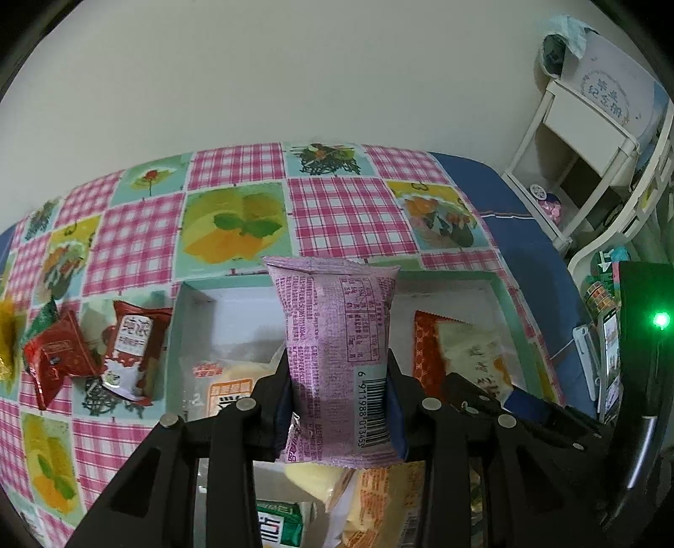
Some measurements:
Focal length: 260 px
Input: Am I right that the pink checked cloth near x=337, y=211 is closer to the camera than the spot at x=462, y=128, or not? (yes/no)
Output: yes
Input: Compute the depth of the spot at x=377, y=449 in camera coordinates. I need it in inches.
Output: 3.7 inches
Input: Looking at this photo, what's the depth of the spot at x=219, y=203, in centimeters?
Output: 24.9 centimeters
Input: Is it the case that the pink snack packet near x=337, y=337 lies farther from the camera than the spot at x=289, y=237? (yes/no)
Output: no
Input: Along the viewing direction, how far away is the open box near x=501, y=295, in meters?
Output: 0.221 meters
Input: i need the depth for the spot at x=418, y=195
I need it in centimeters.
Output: 31.0 centimeters
